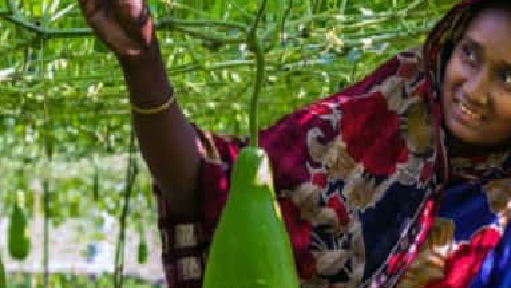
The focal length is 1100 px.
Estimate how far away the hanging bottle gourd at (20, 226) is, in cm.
568.8
